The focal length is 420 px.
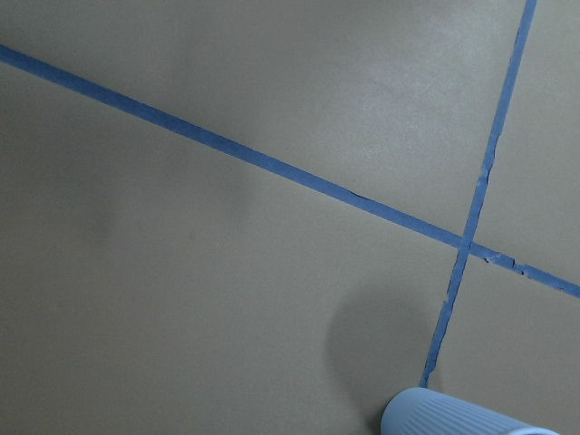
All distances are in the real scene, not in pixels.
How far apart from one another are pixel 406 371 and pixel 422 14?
0.914 ft

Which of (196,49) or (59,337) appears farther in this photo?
(196,49)

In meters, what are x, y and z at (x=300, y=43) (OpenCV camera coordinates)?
(0.007, -0.130, 0.310)

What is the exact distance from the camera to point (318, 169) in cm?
30.7

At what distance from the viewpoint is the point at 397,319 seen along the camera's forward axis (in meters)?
0.315

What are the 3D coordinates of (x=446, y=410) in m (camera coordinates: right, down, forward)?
(0.095, 0.117, 0.258)

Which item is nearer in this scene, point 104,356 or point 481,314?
point 104,356

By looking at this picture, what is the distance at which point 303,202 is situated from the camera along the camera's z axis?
0.303m

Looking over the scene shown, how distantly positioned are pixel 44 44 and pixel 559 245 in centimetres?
41.6

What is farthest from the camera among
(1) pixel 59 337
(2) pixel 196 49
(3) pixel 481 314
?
(3) pixel 481 314

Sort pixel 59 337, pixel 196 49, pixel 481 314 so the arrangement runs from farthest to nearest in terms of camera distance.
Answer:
pixel 481 314, pixel 196 49, pixel 59 337

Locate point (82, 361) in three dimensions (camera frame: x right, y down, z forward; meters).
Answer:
(-0.129, 0.088, 0.262)

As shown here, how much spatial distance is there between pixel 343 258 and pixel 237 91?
0.461ft

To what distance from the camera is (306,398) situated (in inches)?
11.58

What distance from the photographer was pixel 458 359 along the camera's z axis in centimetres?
32.5

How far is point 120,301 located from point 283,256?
110 millimetres

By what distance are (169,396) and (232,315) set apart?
6.4 cm

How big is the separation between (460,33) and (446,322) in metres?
0.232

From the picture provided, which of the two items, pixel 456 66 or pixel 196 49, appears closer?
pixel 196 49

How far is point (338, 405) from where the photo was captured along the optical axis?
299 millimetres

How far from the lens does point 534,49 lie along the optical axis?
1.184ft

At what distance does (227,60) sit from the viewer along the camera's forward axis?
0.296 m

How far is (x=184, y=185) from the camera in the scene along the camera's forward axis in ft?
0.930
